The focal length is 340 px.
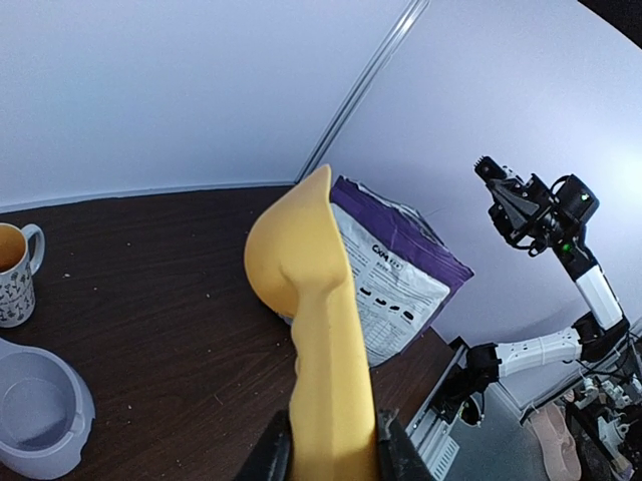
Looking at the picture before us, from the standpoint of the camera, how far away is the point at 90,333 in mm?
393

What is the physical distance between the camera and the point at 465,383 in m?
0.673

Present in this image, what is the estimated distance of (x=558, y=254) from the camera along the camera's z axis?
0.479 m

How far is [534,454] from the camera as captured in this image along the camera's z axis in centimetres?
68.7

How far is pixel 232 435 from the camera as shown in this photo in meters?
0.411

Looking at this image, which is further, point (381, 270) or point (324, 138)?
point (324, 138)

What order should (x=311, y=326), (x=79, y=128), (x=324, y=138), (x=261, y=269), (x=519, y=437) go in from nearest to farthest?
(x=311, y=326) → (x=261, y=269) → (x=79, y=128) → (x=519, y=437) → (x=324, y=138)

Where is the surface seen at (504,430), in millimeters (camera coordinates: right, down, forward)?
(448, 463, 707)

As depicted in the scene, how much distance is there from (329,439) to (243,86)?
2.479ft

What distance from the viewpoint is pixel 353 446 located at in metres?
0.071

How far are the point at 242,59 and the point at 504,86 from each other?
25.09 inches

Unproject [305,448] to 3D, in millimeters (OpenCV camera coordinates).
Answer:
(-6, 48, 73)

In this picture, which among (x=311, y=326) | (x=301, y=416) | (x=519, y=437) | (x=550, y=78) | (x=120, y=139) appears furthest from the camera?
(x=519, y=437)

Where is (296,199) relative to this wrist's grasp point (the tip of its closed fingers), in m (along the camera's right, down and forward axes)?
(-0.016, -0.076, 0.057)

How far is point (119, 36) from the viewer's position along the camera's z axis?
0.404 metres

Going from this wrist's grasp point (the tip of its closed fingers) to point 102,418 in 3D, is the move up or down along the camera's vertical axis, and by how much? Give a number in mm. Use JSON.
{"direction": "down", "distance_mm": 159}

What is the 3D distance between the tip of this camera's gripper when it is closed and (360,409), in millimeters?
19

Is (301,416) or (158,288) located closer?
(301,416)

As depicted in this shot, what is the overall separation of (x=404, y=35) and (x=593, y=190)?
669 millimetres

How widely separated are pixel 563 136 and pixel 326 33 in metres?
0.632

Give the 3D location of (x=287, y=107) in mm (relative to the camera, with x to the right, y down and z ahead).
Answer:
(-111, -373, 825)

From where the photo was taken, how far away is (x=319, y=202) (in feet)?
0.464

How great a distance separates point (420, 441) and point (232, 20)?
89.0cm

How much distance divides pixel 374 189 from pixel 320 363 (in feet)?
3.052

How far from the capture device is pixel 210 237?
679 millimetres

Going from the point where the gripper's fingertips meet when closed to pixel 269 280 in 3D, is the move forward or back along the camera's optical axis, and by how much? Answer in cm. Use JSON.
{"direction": "forward", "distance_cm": 4.3}

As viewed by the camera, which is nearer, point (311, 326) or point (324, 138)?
point (311, 326)
